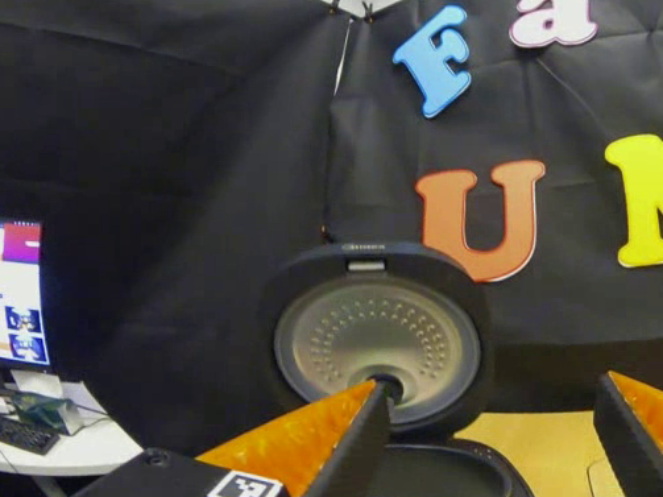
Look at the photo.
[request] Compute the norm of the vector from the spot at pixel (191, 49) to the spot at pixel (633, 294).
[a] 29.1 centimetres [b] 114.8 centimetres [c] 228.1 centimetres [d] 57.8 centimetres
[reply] [b] 114.8 centimetres
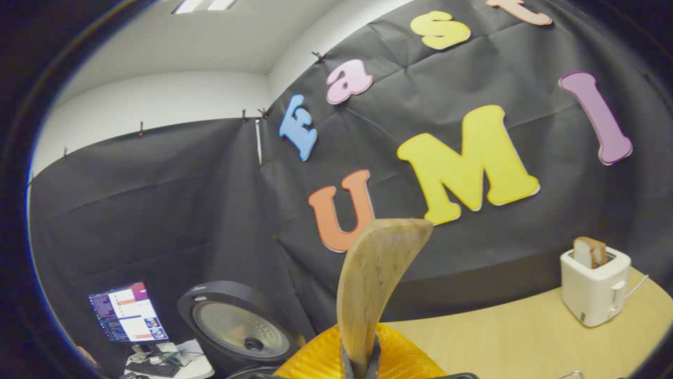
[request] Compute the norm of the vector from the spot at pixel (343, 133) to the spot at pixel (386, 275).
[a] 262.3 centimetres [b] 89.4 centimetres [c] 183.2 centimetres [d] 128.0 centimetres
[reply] [b] 89.4 centimetres
